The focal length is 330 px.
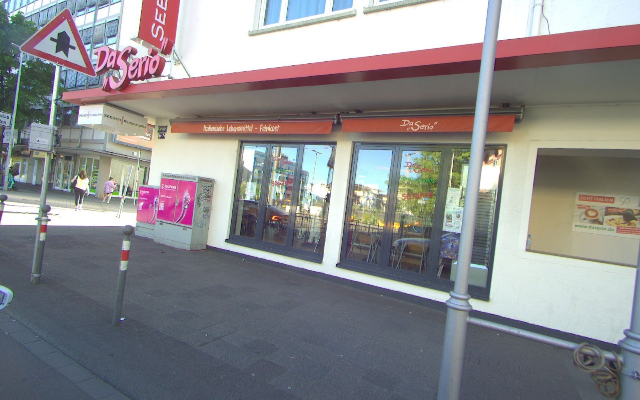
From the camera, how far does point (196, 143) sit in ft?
28.4

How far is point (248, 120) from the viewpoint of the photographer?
7.21m

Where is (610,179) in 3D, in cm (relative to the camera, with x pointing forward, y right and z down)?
(609, 536, -52)

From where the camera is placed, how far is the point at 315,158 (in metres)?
16.3

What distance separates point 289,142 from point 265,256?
97.9 inches

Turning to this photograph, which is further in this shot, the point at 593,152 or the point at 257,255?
the point at 257,255

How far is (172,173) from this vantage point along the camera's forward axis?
29.7 feet

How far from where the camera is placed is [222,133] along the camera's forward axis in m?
7.66

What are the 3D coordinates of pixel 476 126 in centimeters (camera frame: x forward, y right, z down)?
(202, 95, -49)

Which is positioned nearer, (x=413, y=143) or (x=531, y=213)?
(x=531, y=213)

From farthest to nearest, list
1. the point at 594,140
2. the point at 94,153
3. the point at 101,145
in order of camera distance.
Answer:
the point at 101,145
the point at 94,153
the point at 594,140

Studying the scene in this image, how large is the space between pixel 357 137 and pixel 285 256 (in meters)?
2.81

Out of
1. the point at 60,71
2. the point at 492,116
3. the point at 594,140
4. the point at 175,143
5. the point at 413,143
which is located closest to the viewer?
the point at 492,116

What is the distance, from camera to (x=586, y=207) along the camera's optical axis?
6.23m

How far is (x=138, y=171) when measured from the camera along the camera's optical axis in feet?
99.7

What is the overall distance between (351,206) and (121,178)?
29228mm

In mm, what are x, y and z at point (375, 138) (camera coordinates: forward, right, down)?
(6185, 1023, -1280)

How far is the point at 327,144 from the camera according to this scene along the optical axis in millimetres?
6777

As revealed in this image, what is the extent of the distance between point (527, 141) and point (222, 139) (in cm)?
647

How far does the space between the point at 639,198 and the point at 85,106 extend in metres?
12.6

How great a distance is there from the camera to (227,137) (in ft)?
26.5

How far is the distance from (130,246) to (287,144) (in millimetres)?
4226

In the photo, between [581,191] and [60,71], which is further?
[581,191]
